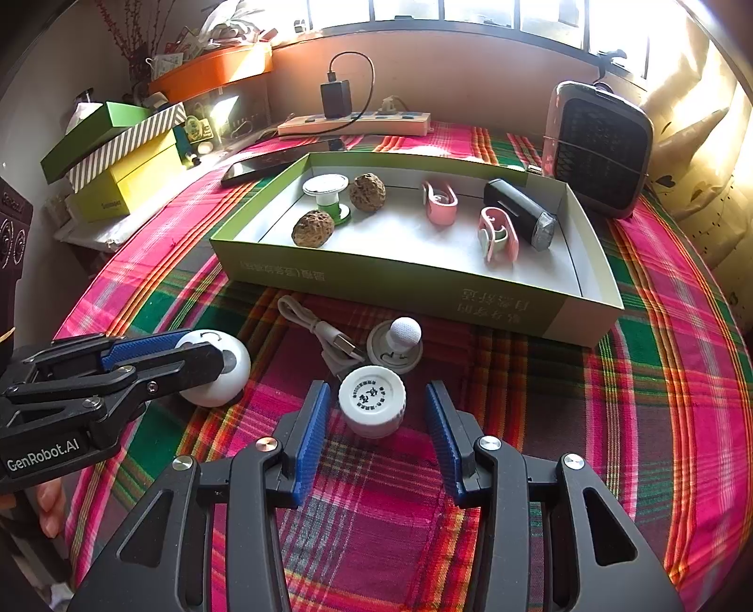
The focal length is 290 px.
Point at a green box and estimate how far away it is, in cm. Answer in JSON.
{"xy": [377, 278], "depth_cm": 14.3}
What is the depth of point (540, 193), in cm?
20.5
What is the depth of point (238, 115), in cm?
44.7
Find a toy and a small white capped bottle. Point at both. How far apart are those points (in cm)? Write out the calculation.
Toy: at (221, 377), depth ≈ 12.4 cm
Small white capped bottle: at (372, 405), depth ≈ 10.8 cm
Difference across the image ≈ 7.3 cm
Depth difference = 12.4 − 10.8 = 1.6 cm
Straight-line distance = √(difference across the image² + depth difference²) = √(7.3² + 1.6²) = 7.5 cm
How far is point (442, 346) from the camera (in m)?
0.144
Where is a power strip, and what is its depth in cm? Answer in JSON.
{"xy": [355, 128], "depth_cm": 38.6}
